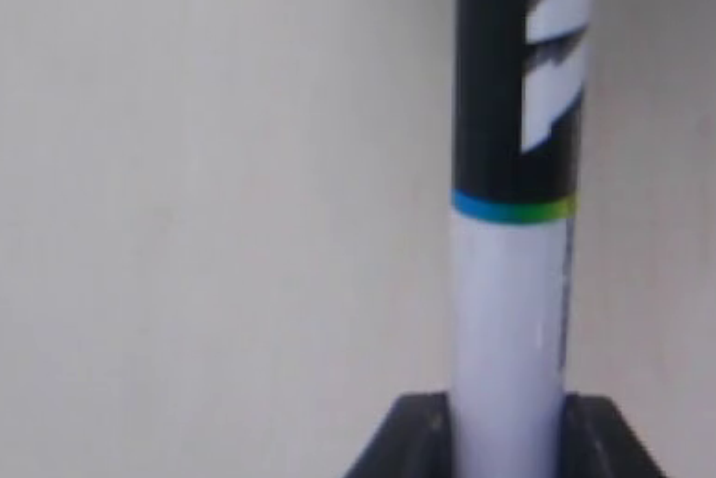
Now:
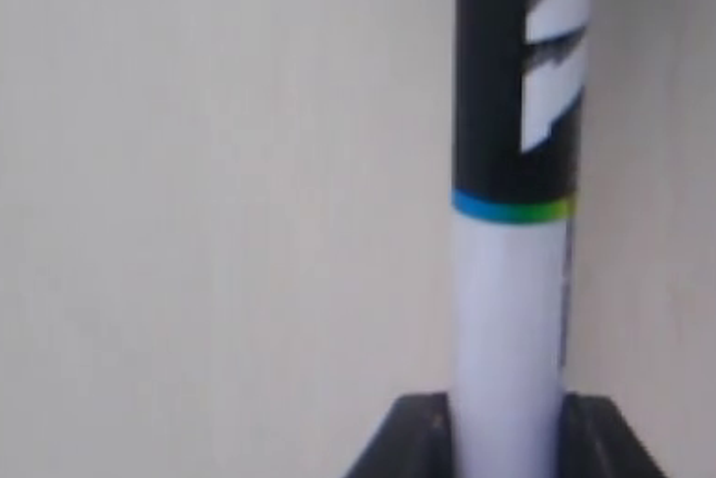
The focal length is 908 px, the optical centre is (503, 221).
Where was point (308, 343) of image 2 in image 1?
[297, 13]
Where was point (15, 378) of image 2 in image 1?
out of view
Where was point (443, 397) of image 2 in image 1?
on the gripper
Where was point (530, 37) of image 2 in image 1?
moved
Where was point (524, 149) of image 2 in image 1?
moved
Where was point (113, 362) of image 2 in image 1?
[78, 80]
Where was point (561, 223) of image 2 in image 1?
moved
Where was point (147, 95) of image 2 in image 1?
out of view
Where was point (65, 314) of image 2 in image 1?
[27, 31]
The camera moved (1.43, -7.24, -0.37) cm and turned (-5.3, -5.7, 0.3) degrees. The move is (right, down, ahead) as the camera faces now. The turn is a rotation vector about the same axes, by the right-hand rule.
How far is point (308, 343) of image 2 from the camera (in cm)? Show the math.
In image 1: (297, 13)
Lens distortion: small
With the camera's turn undone = (297, 13) rotated by (5.3, 5.7, -0.3) degrees = (385, -72)
Disparity in y = -72 − 343 = -415 px
Pixels from centre = -72 − 221 = -293 px
Depth = (focal length × move down − pixels from centre × move ahead) ÷ disparity = (908 × (-7.24) − (-293) × (-0.37)) ÷ (-415) = (-6573.92 − 108.41) ÷ (-415) = -6682.33 ÷ (-415) = 16.1 cm
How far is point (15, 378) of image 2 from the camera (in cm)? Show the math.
In image 1: out of view, so can't triangulate
Estimated depth ≈ 20.3 cm
